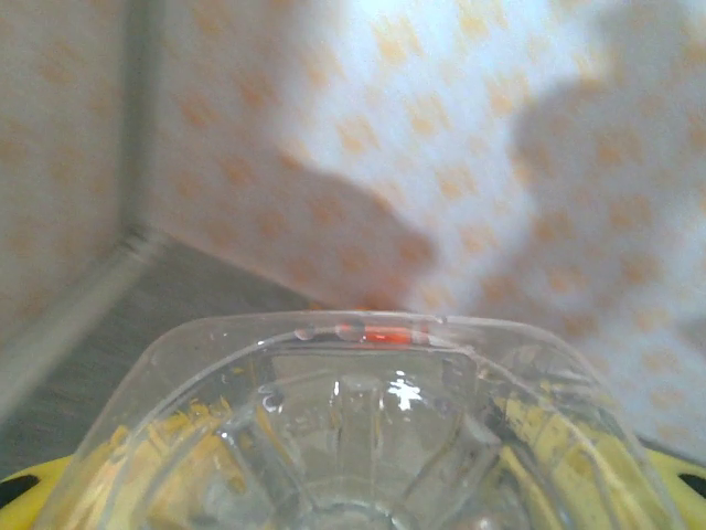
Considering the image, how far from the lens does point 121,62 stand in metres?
0.531

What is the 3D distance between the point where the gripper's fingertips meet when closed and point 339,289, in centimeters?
62.9

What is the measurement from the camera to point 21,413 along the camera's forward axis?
1.494ft

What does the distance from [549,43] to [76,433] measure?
65.5 cm

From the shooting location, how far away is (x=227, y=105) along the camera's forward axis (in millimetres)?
574

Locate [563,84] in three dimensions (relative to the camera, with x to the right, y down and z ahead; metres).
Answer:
(0.239, -0.202, 0.478)

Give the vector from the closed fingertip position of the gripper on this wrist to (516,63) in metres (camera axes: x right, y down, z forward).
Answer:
(0.185, -0.258, 0.381)

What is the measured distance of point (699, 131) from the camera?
1.564 feet

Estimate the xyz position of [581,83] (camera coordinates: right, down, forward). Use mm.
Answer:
(258, -201, 473)

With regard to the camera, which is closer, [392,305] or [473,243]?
[473,243]

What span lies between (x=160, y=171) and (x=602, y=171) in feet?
2.004

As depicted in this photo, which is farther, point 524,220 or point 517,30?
point 524,220

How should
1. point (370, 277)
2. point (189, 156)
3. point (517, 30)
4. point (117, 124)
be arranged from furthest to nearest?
point (370, 277), point (189, 156), point (117, 124), point (517, 30)

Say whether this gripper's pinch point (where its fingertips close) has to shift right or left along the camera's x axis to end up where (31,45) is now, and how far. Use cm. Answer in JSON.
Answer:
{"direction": "left", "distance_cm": 29.5}

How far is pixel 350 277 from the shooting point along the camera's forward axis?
702 millimetres

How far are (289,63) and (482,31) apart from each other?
22.5 cm

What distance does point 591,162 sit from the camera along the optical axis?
0.520 meters

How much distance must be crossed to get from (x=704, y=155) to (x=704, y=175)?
0.025 metres

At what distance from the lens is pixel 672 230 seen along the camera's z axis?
54.7 centimetres

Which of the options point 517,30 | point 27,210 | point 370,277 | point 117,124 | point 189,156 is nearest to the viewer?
point 517,30

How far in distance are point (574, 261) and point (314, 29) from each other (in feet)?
1.494

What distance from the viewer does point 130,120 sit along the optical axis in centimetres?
58.3

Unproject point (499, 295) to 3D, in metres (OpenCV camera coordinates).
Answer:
(0.232, 0.045, 0.663)

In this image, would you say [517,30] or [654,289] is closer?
[517,30]

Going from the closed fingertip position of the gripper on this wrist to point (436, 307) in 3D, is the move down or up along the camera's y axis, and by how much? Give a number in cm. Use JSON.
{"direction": "down", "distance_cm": 3.2}

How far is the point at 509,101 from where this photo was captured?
500 millimetres

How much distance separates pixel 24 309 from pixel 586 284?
2.503 feet
